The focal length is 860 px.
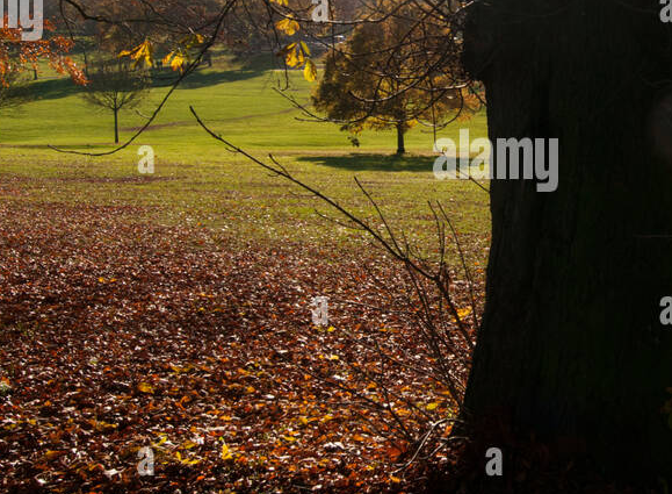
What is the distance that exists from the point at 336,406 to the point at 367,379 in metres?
0.95

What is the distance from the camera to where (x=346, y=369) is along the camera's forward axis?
859cm

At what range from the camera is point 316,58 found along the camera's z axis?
5925 mm

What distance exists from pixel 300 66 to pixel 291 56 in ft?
1.24

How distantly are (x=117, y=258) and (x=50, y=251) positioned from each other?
1122 mm

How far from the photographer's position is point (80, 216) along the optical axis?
789 inches

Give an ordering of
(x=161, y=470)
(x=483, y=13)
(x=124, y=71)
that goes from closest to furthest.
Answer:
(x=483, y=13), (x=161, y=470), (x=124, y=71)

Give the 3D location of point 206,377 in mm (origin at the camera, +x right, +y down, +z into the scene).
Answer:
(-1114, 1149, 8080)

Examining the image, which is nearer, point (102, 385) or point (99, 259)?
point (102, 385)

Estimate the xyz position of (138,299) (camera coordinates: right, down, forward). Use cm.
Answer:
(-232, 62, 1111)

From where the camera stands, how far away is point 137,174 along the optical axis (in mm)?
33797

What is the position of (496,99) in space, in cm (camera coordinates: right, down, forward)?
(86, -79, 454)

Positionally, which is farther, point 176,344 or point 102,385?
point 176,344

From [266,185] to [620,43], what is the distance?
26580mm

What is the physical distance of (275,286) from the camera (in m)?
12.5

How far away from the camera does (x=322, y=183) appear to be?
30427 mm

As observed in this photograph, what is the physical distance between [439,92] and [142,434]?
3.34 metres

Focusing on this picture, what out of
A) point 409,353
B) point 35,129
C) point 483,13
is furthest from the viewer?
point 35,129

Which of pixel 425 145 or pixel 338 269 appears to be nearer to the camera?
pixel 338 269

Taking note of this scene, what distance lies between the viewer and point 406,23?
6.19m

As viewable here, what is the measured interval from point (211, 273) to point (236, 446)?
7301mm

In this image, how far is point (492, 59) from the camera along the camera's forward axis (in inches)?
176

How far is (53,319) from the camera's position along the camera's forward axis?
978 centimetres
